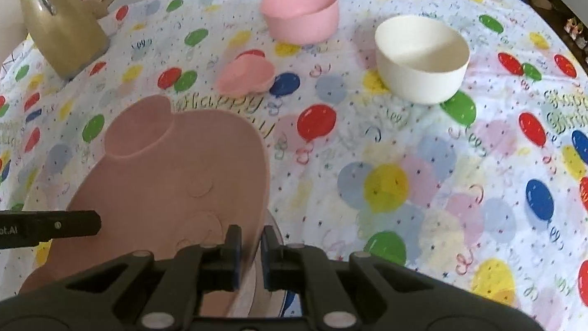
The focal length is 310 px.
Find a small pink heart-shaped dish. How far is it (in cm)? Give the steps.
Location: (244, 76)
Edges: (217, 81), (275, 67)
Span in the image = √((275 - 217)² + (81 - 67)²) = 60 px
Real span ≈ 7.5 cm
Depth = focal length × real span / span in the image = 310 × 7.5 / 60 = 38.8 cm
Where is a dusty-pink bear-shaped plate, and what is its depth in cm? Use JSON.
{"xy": [173, 179], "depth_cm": 21.0}
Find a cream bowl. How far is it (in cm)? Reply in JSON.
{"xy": [420, 57], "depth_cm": 32.9}
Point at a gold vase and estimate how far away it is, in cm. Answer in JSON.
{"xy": [58, 20], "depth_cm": 46.6}
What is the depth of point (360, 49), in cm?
37.5
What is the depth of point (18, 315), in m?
0.047
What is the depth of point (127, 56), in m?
0.532
